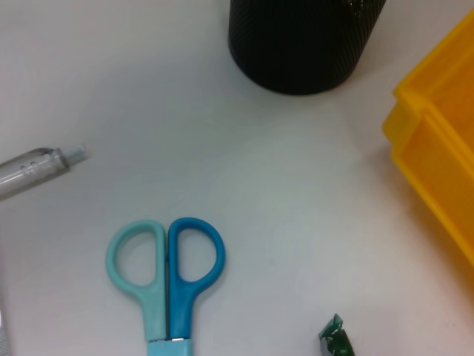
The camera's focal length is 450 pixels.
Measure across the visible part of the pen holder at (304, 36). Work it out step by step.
Real size: about 7.5 cm
Opposite edges: (229, 47), (364, 47)
Size in the image = 364 - 229 = 135 px
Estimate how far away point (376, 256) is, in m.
0.219
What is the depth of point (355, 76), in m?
0.266
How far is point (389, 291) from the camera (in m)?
0.212
